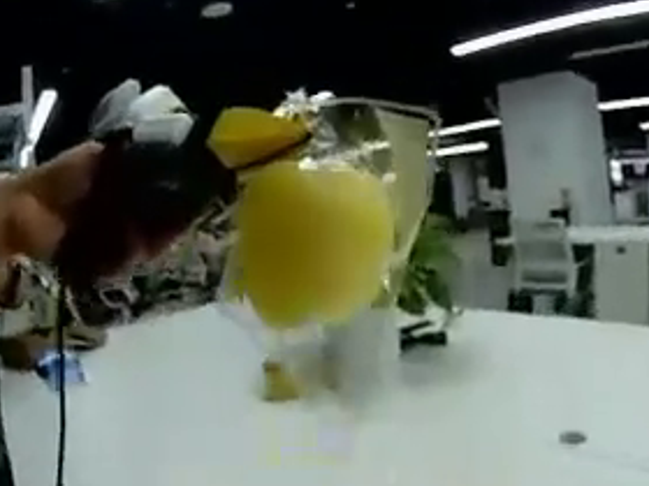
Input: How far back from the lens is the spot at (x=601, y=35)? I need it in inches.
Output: 163.6 inches
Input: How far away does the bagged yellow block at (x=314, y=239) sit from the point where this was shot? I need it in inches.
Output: 8.2 inches
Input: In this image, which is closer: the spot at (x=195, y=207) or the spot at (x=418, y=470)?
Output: the spot at (x=195, y=207)
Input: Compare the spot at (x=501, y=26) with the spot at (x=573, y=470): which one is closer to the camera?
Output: the spot at (x=573, y=470)
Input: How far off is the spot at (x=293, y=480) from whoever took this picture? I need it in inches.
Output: 21.1 inches
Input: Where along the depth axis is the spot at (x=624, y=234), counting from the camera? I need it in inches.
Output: 106.2 inches
